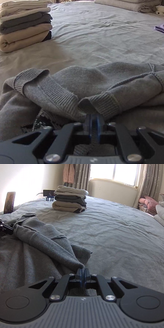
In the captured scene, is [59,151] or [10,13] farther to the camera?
[10,13]

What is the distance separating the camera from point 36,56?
35.5 centimetres

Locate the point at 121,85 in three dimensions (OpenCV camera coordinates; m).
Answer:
(0.053, 0.005, 0.181)

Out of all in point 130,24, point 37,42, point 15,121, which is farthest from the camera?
point 130,24

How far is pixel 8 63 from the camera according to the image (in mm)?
331

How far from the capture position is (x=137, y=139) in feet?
0.265

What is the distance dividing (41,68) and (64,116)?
0.183 metres

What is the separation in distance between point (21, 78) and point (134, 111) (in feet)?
0.568

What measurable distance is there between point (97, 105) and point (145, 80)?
0.085 metres

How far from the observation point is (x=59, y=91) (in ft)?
0.564

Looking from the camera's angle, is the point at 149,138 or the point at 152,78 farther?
the point at 152,78

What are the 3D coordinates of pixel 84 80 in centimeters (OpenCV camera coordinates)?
(0.3, -0.2, 19.3)

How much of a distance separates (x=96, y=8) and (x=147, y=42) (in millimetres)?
740

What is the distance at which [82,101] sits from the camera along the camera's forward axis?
0.528 feet

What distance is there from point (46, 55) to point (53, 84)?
7.66 inches

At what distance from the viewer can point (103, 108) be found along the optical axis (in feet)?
0.527

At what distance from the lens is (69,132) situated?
3.46 inches

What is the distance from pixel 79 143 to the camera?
0.298 ft

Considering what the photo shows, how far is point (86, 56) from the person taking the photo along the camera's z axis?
0.346m

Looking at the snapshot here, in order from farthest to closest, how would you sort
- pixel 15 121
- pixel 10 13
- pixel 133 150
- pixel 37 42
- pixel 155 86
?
pixel 37 42 > pixel 10 13 > pixel 155 86 > pixel 15 121 > pixel 133 150

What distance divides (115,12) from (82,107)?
98.1 centimetres

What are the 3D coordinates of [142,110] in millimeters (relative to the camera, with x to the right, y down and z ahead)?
(86, 41, 183)

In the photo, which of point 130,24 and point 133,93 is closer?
point 133,93
